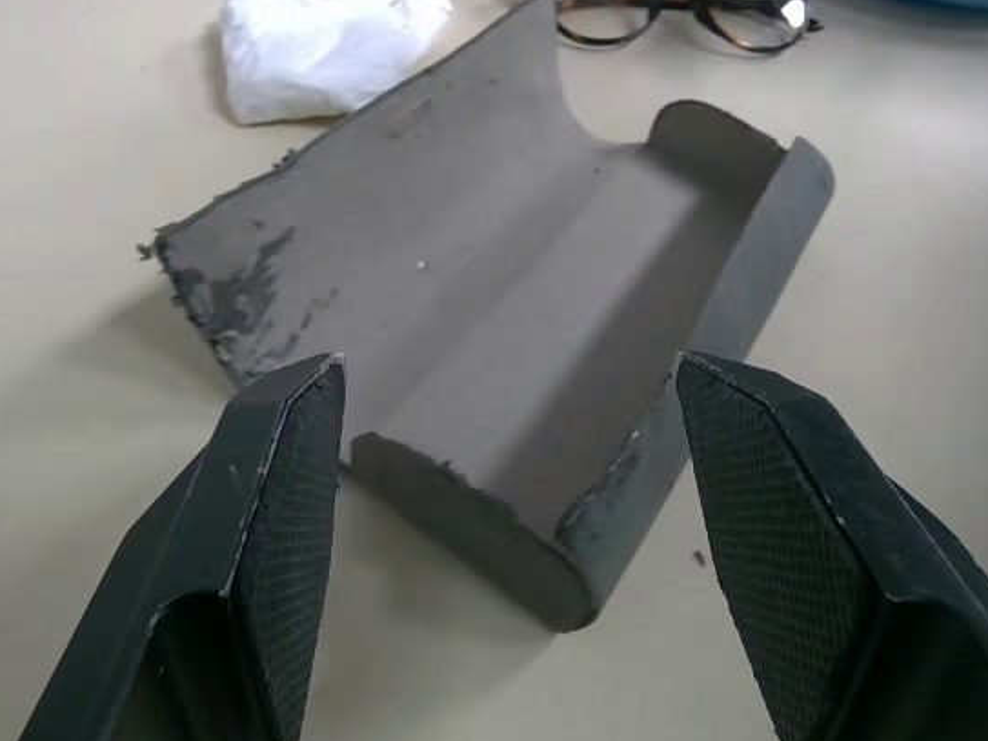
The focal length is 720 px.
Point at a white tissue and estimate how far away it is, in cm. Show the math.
Pixel: (306, 53)
Opposite edges: (225, 54), (435, 35)
Apparent size = sqrt((435 - 225)**2 + (54 - 35)**2) = 211 px
Real size ~ 7.7 cm
Distance = focal length * real size / apparent size = 720 * 7.7 / 211 = 26.3 cm
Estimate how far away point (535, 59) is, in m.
0.23
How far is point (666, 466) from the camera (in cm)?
13.6
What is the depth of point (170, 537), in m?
0.06
